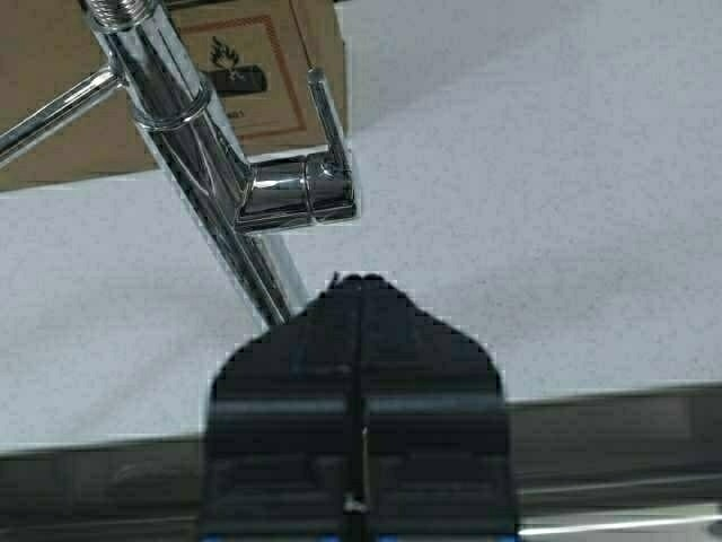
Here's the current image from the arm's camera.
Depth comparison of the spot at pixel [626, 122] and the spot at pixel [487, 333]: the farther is the spot at pixel [626, 122].
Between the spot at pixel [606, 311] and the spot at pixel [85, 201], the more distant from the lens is the spot at pixel [85, 201].
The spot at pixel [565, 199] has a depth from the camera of 56.5 centimetres.
